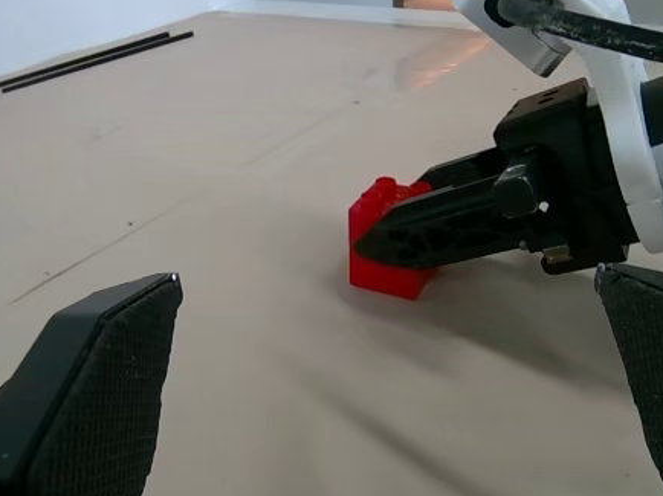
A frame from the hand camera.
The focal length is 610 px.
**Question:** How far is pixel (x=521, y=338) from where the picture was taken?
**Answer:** 0.224 meters

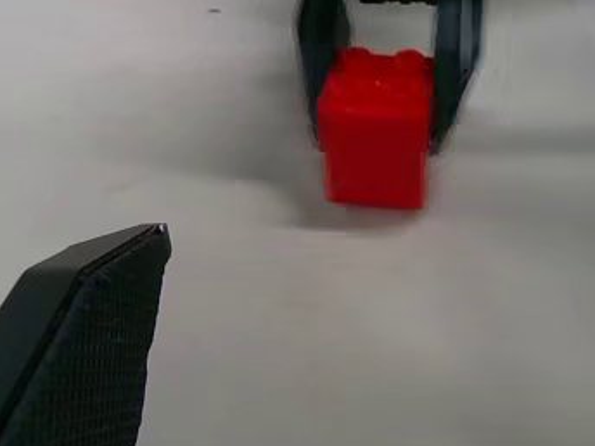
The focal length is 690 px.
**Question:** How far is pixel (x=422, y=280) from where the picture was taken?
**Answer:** 0.191 meters

